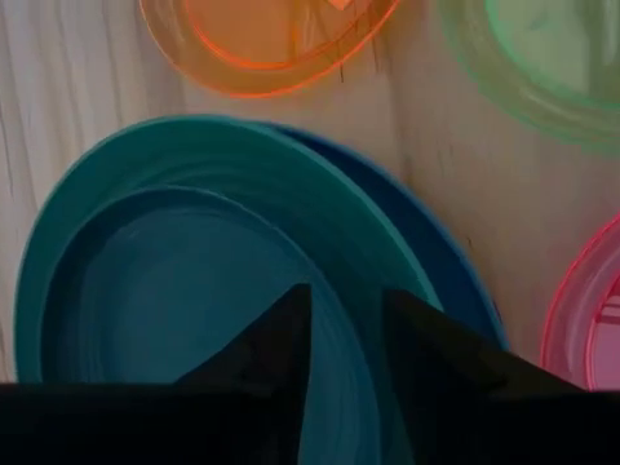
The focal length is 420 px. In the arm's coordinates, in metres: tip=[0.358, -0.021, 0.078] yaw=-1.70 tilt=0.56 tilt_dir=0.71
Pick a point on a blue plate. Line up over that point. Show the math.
Blue plate: at (448, 246)
Going straight down, the gripper lands at: (420, 282)
Offset right in the image ≈ 0.015 m
Offset up in the image ≈ 0.017 m
Image right, in the arm's axes = (cos(yaw), sin(yaw)) = (cos(-1.70), sin(-1.70)) = (-0.129, -0.992)
Image up, in the arm's axes = (-sin(yaw), cos(yaw)) = (0.992, -0.129)
Move = offset right * image right + offset up * image up = 0.015 * (-0.129, -0.992) + 0.017 * (0.992, -0.129) = (0.015, -0.017) m
Goal = tip + move = (0.358, -0.021) + (0.015, -0.017) = (0.373, -0.038) m
Distance to move = sqrt(0.015^2 + (-0.017)^2) = 0.023 m
Lined up to begin with (within 0.02 m)? 0.023 >= 0.02, so no
